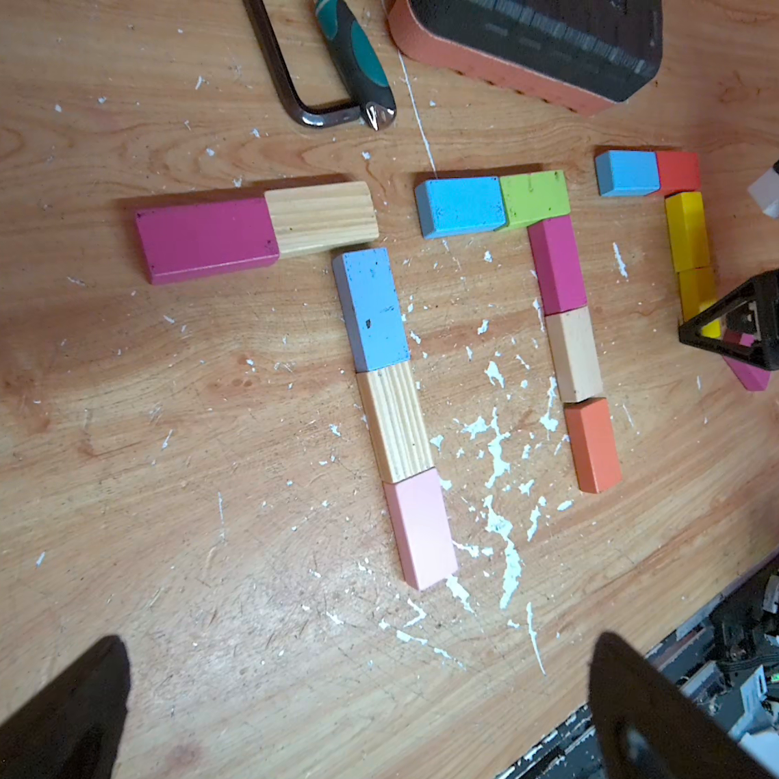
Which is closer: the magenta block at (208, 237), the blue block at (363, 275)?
The magenta block

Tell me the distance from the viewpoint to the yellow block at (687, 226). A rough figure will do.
39 cm

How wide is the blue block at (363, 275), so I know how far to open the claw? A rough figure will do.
3 cm

